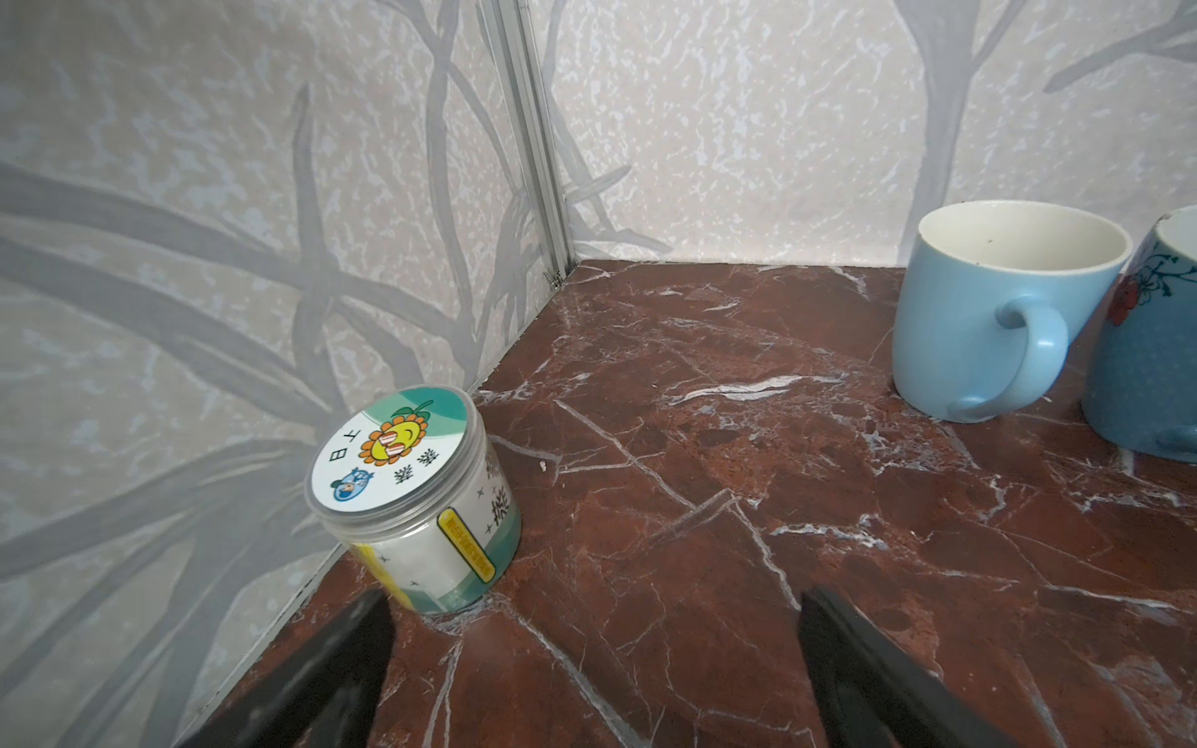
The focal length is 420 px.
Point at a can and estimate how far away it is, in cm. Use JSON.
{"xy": [409, 492], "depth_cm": 18.3}
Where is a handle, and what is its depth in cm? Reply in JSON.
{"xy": [1028, 313], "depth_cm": 18.6}
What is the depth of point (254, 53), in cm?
25.4
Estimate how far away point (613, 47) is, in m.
0.416
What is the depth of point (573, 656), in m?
0.204
